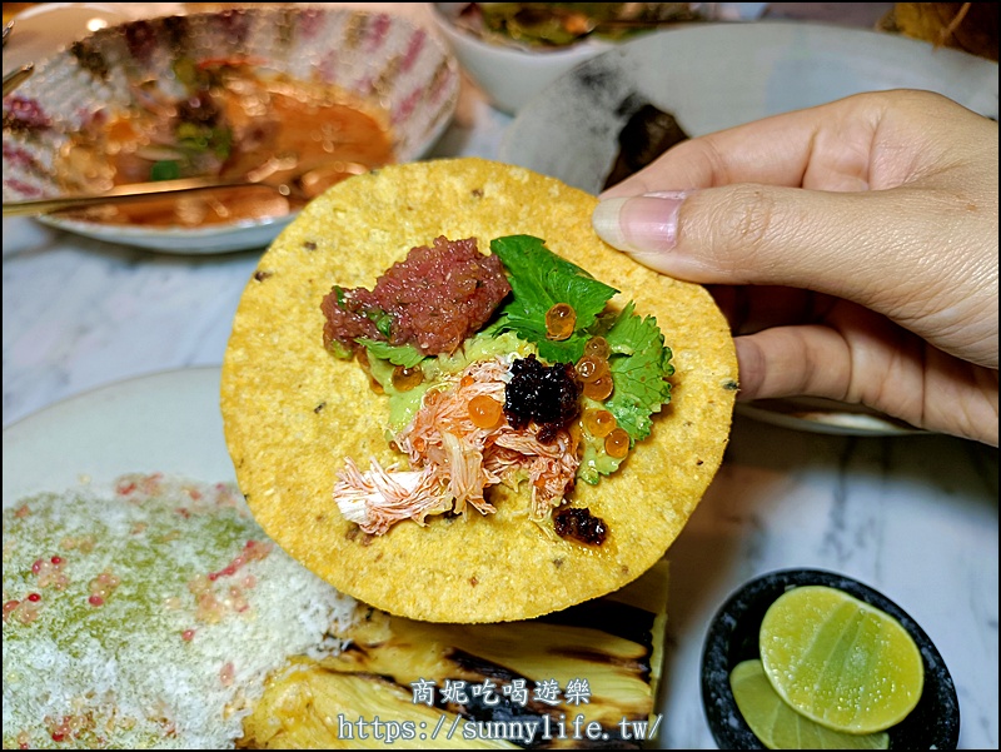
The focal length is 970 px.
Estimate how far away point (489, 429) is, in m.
0.214
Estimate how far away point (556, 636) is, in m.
0.264
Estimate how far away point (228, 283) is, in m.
0.375
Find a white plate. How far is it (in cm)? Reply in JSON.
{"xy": [728, 100], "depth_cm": 40.4}
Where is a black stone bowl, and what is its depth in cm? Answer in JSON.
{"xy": [745, 647], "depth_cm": 27.3}
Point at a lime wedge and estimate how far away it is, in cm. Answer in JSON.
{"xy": [840, 660], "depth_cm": 26.2}
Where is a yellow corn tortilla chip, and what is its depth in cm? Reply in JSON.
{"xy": [349, 418], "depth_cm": 23.8}
